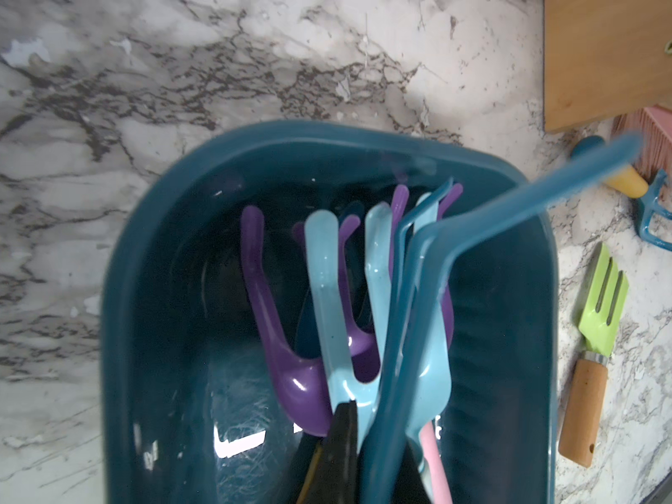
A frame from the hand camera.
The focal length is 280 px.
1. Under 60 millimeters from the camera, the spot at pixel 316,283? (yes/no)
No.
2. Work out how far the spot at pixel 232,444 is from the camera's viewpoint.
132 millimeters.
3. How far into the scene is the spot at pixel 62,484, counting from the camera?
117 millimeters.
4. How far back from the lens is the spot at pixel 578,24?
191 millimeters.
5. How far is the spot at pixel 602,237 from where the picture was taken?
253 millimeters.
